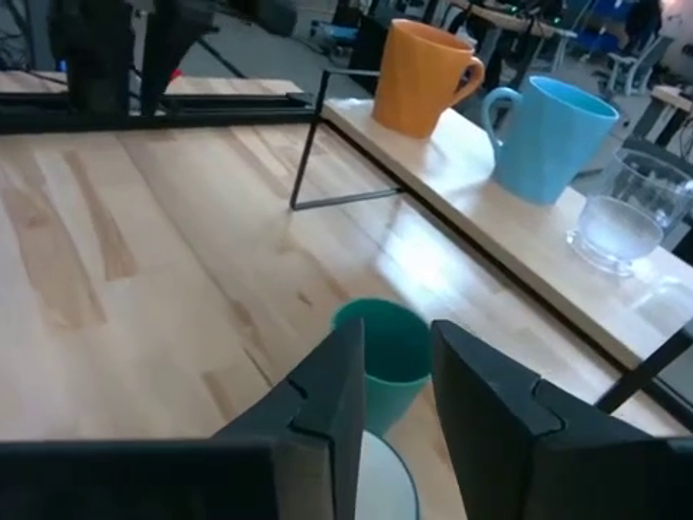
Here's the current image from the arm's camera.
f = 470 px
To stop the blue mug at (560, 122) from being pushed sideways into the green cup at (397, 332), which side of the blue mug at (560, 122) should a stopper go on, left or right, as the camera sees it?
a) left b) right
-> a) left
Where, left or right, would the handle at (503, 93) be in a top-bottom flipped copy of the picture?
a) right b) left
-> a) right
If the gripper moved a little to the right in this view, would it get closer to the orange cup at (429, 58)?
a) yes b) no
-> a) yes
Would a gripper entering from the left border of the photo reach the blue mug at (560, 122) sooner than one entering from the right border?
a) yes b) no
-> b) no
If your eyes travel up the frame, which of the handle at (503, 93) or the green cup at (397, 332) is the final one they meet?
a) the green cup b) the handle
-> b) the handle
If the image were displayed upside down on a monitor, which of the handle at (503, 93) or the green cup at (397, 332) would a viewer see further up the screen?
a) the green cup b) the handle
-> a) the green cup
